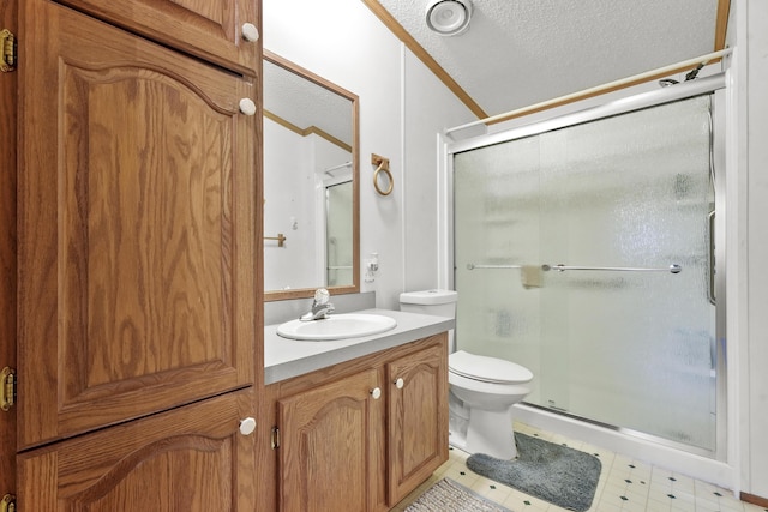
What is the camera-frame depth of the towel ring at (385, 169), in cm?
193.9
